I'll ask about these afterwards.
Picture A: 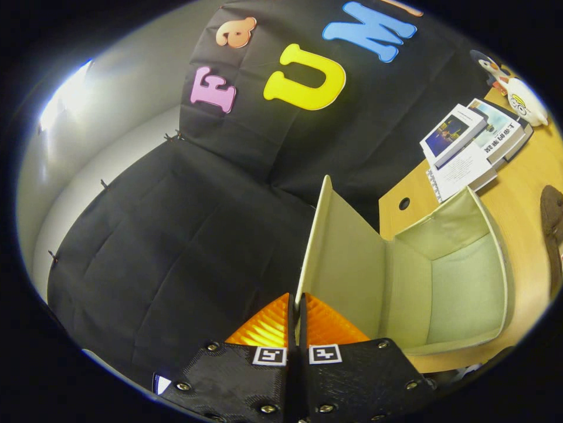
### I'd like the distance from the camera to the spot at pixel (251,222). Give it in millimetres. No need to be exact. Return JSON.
{"value_mm": 869}

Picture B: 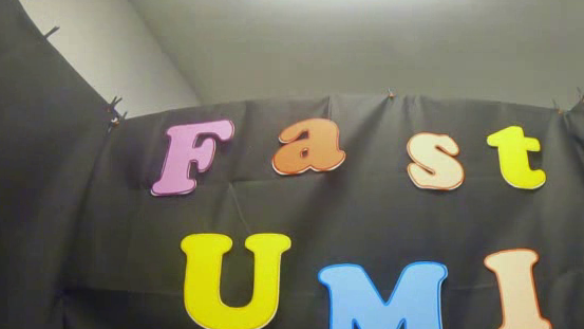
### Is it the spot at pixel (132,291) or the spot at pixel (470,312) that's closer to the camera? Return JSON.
{"value": "spot at pixel (470,312)"}

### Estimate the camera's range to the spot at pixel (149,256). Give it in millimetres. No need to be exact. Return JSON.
{"value_mm": 989}

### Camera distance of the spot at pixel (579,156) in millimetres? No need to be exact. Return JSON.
{"value_mm": 889}

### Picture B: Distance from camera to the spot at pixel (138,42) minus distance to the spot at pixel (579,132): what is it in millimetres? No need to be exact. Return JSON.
{"value_mm": 1386}

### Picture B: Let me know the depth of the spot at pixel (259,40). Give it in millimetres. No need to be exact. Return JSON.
{"value_mm": 2510}

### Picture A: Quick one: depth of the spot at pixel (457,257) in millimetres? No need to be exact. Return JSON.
{"value_mm": 266}

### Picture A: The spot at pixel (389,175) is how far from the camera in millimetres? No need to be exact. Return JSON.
{"value_mm": 748}

